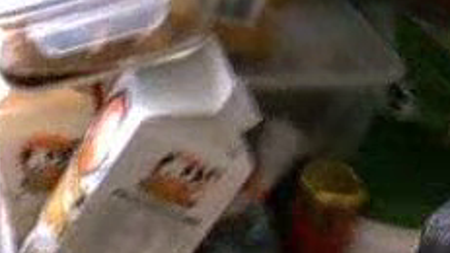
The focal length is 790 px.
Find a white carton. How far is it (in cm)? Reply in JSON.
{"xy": [158, 168], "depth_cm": 40.8}
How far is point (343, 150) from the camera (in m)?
0.471
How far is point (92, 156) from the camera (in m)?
0.432
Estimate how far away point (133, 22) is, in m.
0.392
